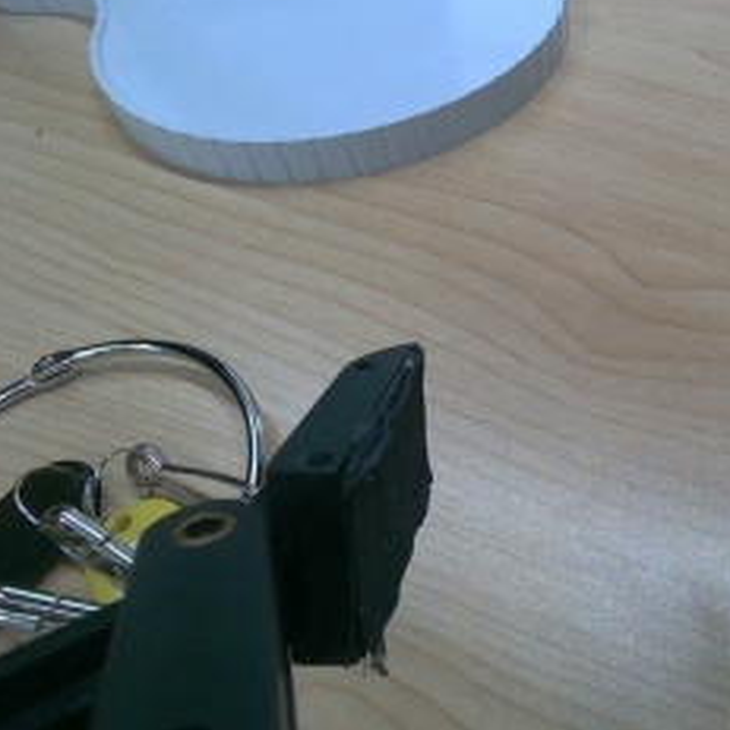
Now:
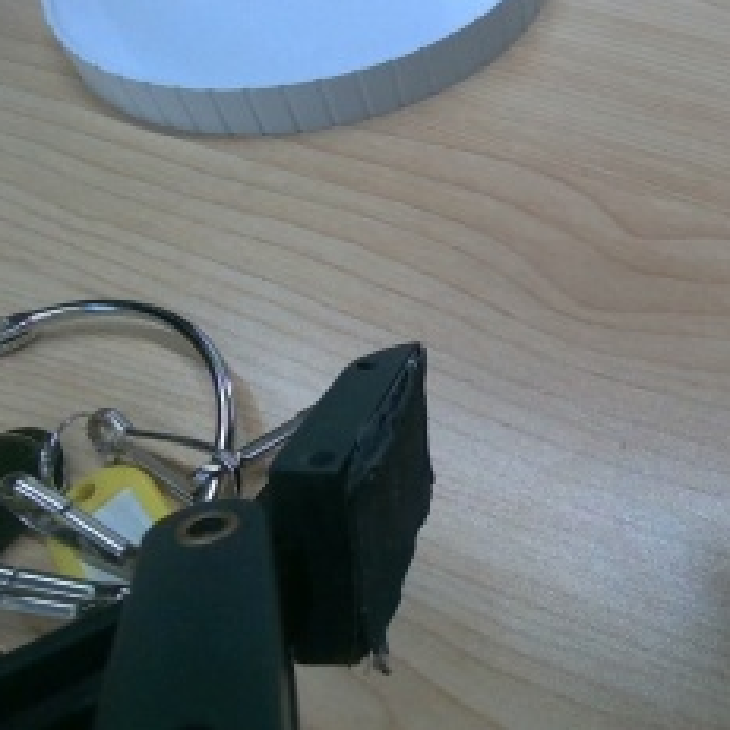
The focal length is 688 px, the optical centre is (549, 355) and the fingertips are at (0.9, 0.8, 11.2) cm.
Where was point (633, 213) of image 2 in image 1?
[643, 264]
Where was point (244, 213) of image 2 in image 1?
[274, 258]
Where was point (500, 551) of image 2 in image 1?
[514, 587]
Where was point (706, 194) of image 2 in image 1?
[712, 247]
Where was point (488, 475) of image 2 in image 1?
[502, 514]
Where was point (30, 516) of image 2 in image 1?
[69, 545]
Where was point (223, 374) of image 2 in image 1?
[254, 413]
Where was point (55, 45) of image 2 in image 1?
[100, 96]
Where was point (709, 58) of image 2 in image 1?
[715, 116]
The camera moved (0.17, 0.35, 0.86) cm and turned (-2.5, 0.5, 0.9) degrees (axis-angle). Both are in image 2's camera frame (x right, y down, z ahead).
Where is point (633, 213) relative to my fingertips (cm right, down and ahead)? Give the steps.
In image 1: (643, 264)
Lens distortion: small
Corrected for the turn = (643, 264) rotated by (2.5, -0.5, -0.9) degrees = (636, 232)
Shift in y = 232 - 213 = 19 px
Pixels from centre = 232 - 355 = -123 px
Depth = (focal length * move down - pixels from centre * move ahead) / shift = (688 * 0.35 - (-123) * 0.86) / 19 = (240.8 - (-105.78)) / 19 = 346.58 / 19 = 18.2 cm
Right of the camera = (x - centre x) * depth / focal length = (633 - 549) * 18.2 / 688 = 2.2 cm
Down from the camera = (y - centre y) * depth / focal length = (213 - 355) * 18.2 / 688 = -3.8 cm
Offset = (right, down, depth) - fingertips = (2.2, -3.8, 18.2) - (0.9, 0.8, 11.2) = (1.3, -4.6, 7.0) cm
Would closing now pinch that exact spot? no
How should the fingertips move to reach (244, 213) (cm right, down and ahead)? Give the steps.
In image 1: (274, 258)
Lens distortion: small
Corrected for the turn = (274, 258) rotated by (2.5, -0.5, -0.9) degrees = (263, 231)
Shift in x = 263 - 244 = 19 px
Pixels from centre = 263 - 549 = -286 px
Depth = (focal length * move right - pixels from centre * move ahead) / shift = (688 * 0.17 - (-286) * 0.86) / 19 = (116.96 - (-245.96)) / 19 = 362.92 / 19 = 19.1 cm
Right of the camera = (x - centre x) * depth / focal length = (244 - 549) * 19.1 / 688 = -8.5 cm
Down from the camera = (y - centre y) * depth / focal length = (213 - 355) * 19.1 / 688 = -3.9 cm
Offset = (right, down, depth) - fingertips = (-8.5, -3.9, 19.1) - (0.9, 0.8, 11.2) = (-9.4, -4.7, 7.9) cm
Would closing now pinch that exact spot? no
